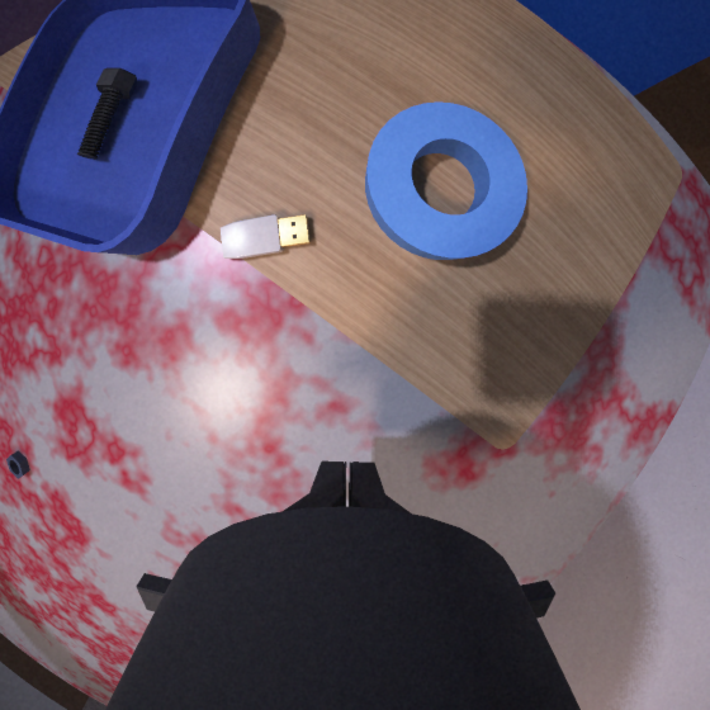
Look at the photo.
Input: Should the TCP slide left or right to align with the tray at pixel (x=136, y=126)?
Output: Left.
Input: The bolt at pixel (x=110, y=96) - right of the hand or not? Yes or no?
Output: No.
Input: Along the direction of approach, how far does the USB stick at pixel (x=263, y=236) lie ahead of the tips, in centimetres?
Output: Something like 3.8 cm.
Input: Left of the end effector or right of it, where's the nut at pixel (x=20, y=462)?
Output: Left, no doubt.
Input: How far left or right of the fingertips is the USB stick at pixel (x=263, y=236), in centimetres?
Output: Estimate: 3.5 cm to the left.
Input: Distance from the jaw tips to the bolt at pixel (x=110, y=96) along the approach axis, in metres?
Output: Looks like 0.029 m.
